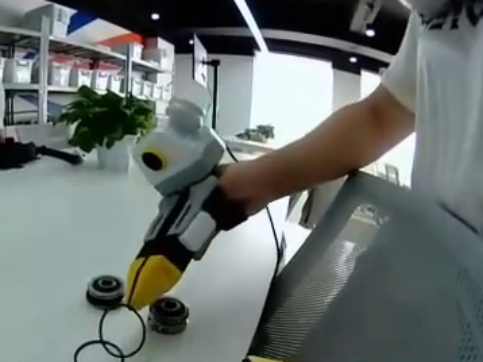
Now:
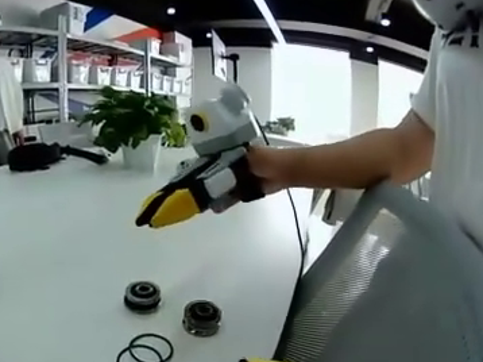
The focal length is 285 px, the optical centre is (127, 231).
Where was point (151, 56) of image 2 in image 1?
[133, 60]
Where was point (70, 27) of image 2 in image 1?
[54, 29]
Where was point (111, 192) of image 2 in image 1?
[82, 190]
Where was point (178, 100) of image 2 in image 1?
[158, 105]
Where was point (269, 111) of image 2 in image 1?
[248, 118]
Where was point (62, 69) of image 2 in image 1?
[43, 71]
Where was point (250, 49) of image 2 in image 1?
[232, 56]
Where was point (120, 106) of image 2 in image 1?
[96, 105]
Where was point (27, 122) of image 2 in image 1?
[6, 123]
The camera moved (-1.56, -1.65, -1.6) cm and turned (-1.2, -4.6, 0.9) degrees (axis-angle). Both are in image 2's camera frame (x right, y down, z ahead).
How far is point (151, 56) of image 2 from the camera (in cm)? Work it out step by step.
Match in image 1: (133, 60)
Lens distortion: too large to triangulate
Depth: about 341.4 cm
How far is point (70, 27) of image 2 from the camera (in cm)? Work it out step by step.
Match in image 1: (54, 29)
Lens distortion: too large to triangulate
Depth: about 232.8 cm
